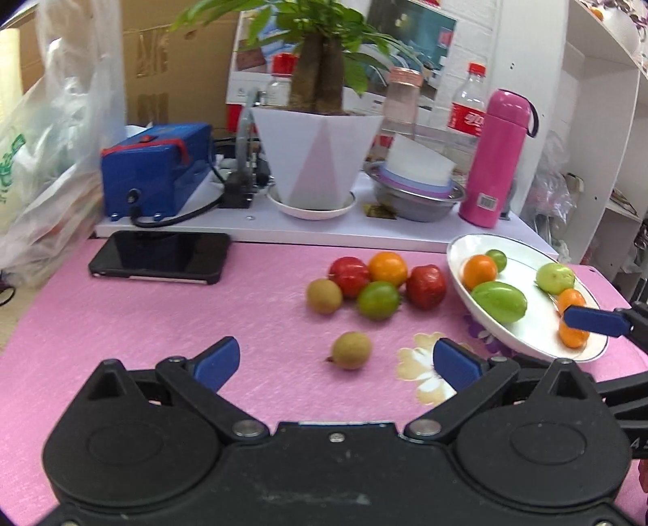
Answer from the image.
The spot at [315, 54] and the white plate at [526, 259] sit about 34.7cm from each other.
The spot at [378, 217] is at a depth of 37.2cm.
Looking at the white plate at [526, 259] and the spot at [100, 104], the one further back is the white plate at [526, 259].
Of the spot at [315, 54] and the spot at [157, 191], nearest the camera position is the spot at [315, 54].
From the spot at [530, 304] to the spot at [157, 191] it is 42.9cm.
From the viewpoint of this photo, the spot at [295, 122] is 25.2cm away.
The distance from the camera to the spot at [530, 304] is 27.8cm.
